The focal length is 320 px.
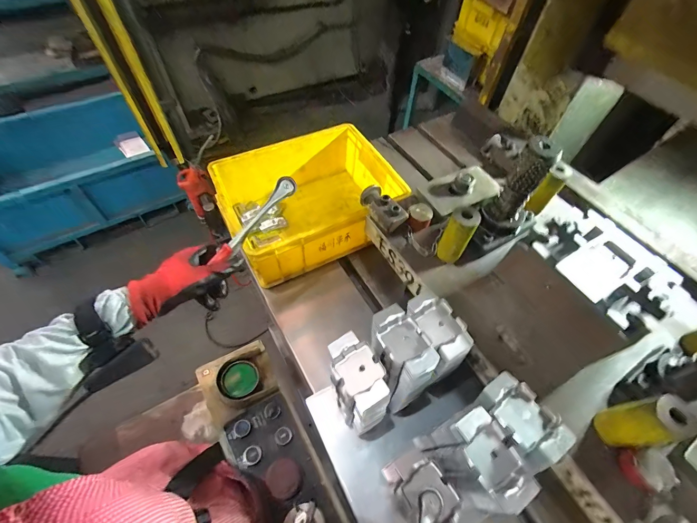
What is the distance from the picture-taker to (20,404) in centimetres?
32.5

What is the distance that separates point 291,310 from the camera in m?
0.61

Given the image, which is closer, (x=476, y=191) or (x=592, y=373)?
(x=592, y=373)

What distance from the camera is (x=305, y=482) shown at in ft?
1.87

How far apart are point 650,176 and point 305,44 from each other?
2.38m

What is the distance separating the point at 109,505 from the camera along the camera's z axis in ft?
0.71

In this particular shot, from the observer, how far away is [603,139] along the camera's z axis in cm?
151.4

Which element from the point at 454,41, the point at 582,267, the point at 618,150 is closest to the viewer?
the point at 582,267

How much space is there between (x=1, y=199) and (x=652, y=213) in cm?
249.2

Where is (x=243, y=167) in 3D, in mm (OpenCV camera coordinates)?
(-220, -197, 669)

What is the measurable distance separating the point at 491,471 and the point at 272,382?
0.43 m

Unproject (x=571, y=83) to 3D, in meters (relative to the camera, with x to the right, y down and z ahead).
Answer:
(0.522, -0.419, 0.748)

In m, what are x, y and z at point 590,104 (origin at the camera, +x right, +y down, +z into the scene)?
(0.620, -0.403, 0.817)

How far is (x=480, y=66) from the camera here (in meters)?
1.22

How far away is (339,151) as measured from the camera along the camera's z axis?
0.78 metres

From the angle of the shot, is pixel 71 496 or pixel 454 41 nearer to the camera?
pixel 71 496

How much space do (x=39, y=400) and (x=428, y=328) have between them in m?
0.44

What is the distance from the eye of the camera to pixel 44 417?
1.124 ft

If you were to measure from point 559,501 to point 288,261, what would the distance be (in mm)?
569

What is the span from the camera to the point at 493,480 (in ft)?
1.09

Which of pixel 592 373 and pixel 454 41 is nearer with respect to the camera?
pixel 592 373

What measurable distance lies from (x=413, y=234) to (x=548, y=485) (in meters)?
0.43

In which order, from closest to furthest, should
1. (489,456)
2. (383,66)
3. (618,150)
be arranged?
(489,456) → (618,150) → (383,66)
